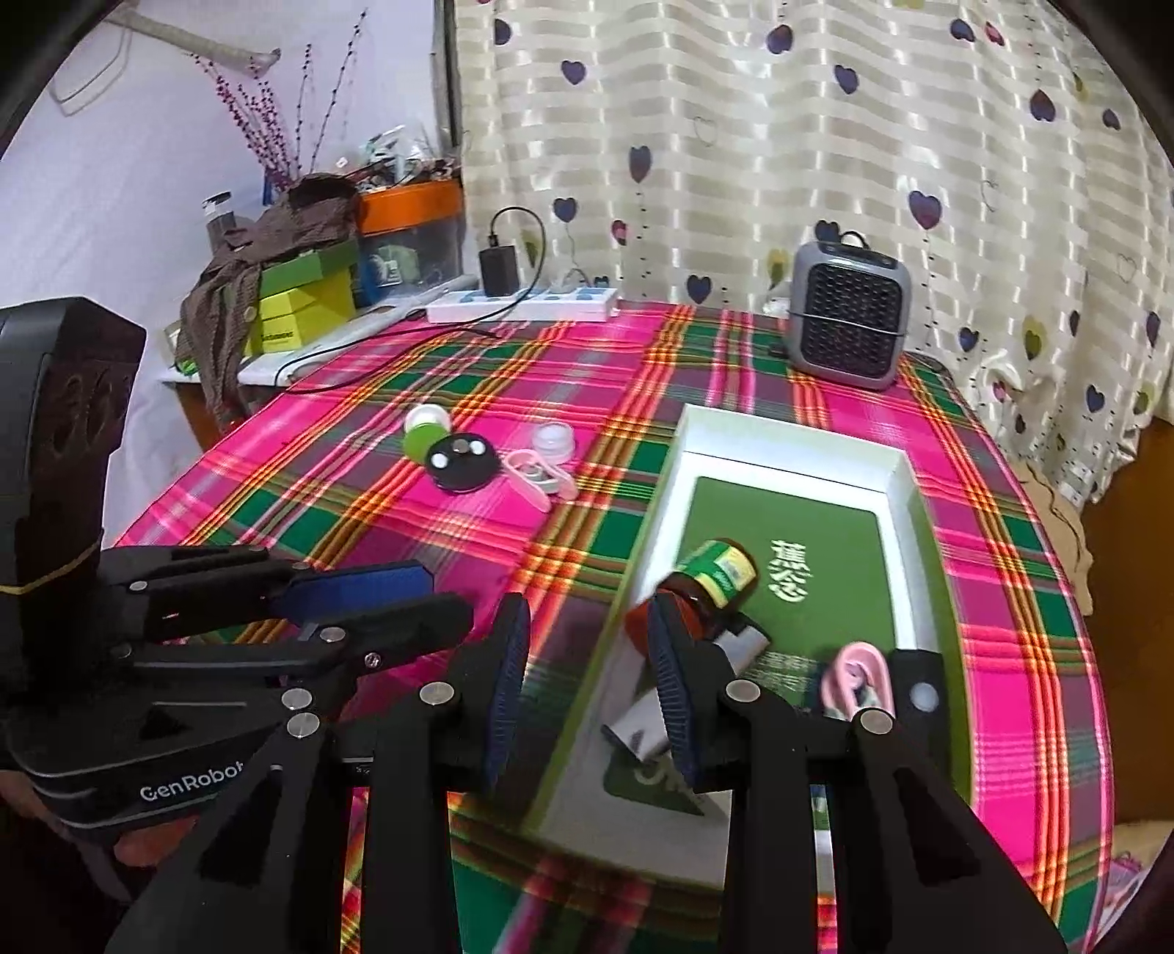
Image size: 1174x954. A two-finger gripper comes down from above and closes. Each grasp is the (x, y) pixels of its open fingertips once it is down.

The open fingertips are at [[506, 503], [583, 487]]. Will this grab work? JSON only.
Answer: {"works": true}

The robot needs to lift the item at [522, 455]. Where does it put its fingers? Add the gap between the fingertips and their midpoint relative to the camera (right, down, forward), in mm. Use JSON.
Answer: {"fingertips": [[495, 498], [575, 473]], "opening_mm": 52, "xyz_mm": [-28, -4, 270]}

